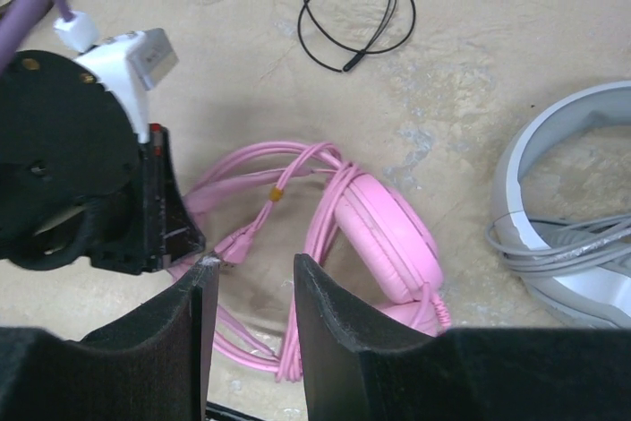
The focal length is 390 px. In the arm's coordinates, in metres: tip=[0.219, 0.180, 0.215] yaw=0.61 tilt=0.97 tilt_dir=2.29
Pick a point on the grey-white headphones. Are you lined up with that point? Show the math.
Grey-white headphones: at (553, 125)
Where the gripper would land if it went straight down: (294, 251)
Gap right in the image ≈ 0.197 m
Gap up in the image ≈ 0.093 m
Image right, in the arm's axes = (cos(yaw), sin(yaw)) = (cos(0.61), sin(0.61)) = (0.820, 0.573)
Image up, in the arm's axes = (-sin(yaw), cos(yaw)) = (-0.573, 0.820)
Move = gap right × image right + gap up × image up = 0.197 × (0.820, 0.573) + 0.093 × (-0.573, 0.820) = (0.108, 0.189) m
Target = tip + move = (0.219, 0.180) + (0.108, 0.189) = (0.327, 0.369) m
Length of the move = √(0.108² + 0.189²) = 0.218 m
Lined up (within 0.02 m)? 0.218 ≥ 0.02, so no
